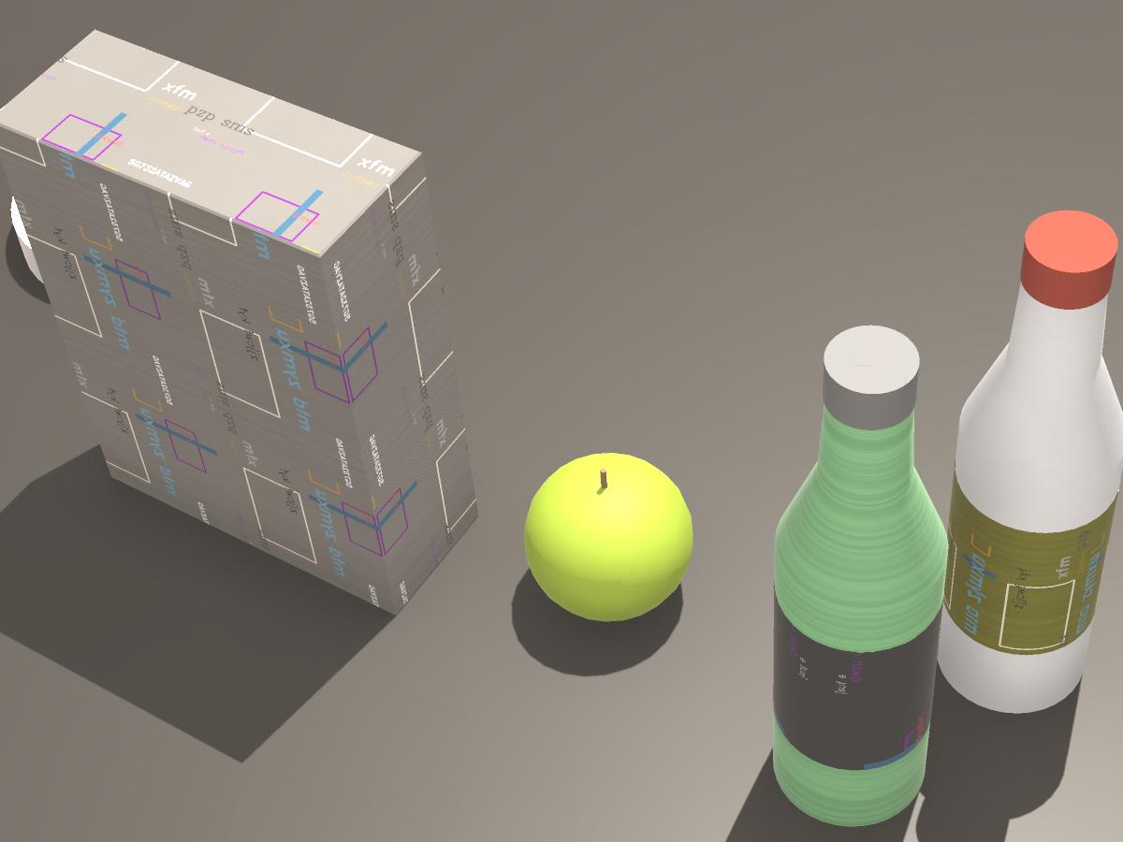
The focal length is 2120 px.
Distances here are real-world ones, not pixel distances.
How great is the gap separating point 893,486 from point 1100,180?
420 millimetres

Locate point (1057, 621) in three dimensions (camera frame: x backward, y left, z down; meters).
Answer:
(-0.806, -0.189, 0.076)

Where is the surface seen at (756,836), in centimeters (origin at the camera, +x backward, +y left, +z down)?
(-82.0, -7.6, 16.1)

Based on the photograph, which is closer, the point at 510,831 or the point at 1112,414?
the point at 1112,414

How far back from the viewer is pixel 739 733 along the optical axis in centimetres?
85.2

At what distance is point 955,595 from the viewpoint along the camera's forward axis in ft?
2.693

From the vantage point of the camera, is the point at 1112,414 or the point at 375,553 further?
the point at 375,553

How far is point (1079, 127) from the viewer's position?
3.552 ft

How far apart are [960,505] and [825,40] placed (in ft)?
1.411

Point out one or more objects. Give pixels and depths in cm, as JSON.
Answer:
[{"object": "bottle", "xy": [858, 596], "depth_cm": 71.5}]

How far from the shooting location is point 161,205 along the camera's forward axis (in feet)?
2.567

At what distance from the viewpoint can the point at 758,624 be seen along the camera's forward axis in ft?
2.913

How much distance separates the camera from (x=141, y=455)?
3.066 ft

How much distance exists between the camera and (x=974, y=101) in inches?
43.39

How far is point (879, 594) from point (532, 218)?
40.5 cm

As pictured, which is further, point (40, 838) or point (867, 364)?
point (40, 838)

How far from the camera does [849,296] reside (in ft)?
3.325

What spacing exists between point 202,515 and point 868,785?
0.325 m
